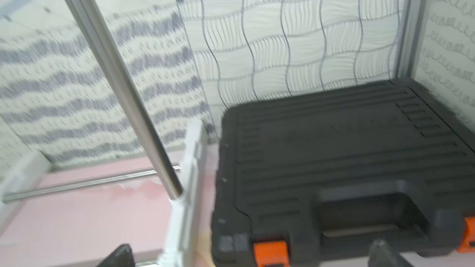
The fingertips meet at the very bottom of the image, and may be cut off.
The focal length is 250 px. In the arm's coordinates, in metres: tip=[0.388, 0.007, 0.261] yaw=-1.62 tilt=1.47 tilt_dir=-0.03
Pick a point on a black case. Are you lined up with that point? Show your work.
Black case: pixel (347, 167)
Spot straight below the gripper: below the picture
Gap right in the picture: about 0.102 m
Gap up in the picture: about 0.191 m
Picture right, in the arm's axes = (cos(yaw), sin(yaw)) = (cos(-1.62), sin(-1.62)) = (-0.049, -0.999)
Picture up, in the arm's axes = (-sin(yaw), cos(yaw)) = (0.999, -0.049)
Move = gap right * picture right + gap up * picture up = 0.102 * (-0.049, -0.999) + 0.191 * (0.999, -0.049) = (0.186, -0.111) m
Target = tip + move = (0.388, 0.007) + (0.186, -0.111) = (0.574, -0.104) m
Distance to move = sqrt(0.186^2 + (-0.111)^2) = 0.217 m
Lined up (within 0.02 m)? 0.217 >= 0.02, so no
